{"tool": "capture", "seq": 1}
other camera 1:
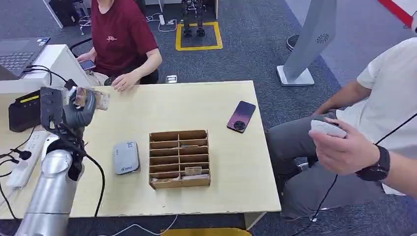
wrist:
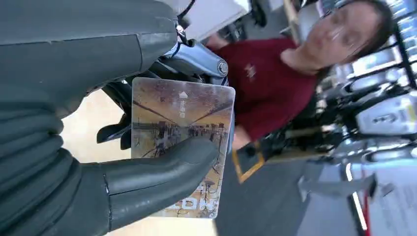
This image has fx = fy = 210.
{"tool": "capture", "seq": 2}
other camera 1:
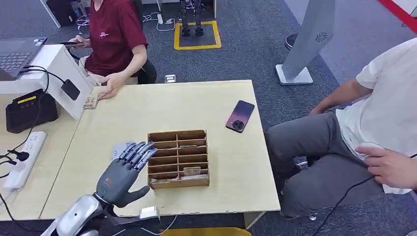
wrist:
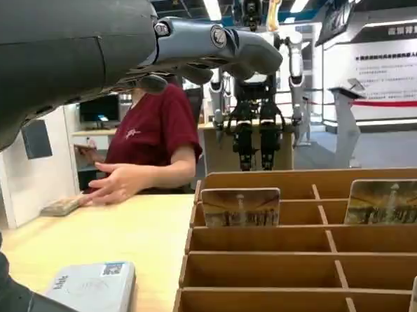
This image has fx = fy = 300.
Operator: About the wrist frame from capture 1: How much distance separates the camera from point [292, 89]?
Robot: 0.663m
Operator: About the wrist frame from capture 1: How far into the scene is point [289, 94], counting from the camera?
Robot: 0.664m
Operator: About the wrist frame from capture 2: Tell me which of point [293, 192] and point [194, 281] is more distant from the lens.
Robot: Point [293, 192]
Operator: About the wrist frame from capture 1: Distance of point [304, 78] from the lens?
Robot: 0.669m
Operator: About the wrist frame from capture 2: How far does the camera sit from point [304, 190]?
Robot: 0.203m
